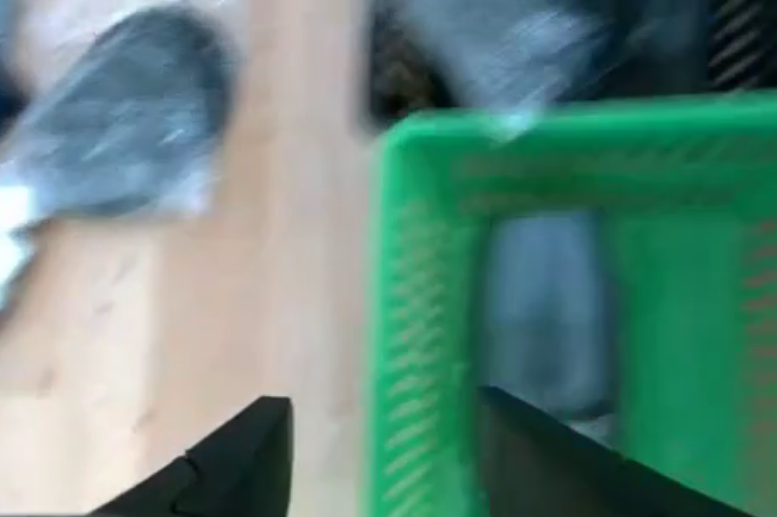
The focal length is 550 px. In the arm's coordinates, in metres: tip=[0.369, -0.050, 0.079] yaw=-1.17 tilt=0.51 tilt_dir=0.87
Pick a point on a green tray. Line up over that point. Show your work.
Green tray: at (725, 179)
Where the gripper would land: (405, 396)
Gap right in the image ≈ 0.084 m
Gap up in the image ≈ 0.057 m
Image right, in the arm's axes = (cos(yaw), sin(yaw)) = (cos(-1.17), sin(-1.17)) = (0.390, -0.921)
Image up, in the arm's axes = (-sin(yaw), cos(yaw)) = (0.921, 0.390)
Move = gap right * image right + gap up * image up = 0.084 * (0.390, -0.921) + 0.057 * (0.921, 0.390) = (0.085, -0.055) m
Target = tip + move = (0.369, -0.050) + (0.085, -0.055) = (0.454, -0.105) m
Length of the move = sqrt(0.085^2 + (-0.055)^2) = 0.101 m
Lined up before the move (within 0.02 m)? 0.101 >= 0.02, so no
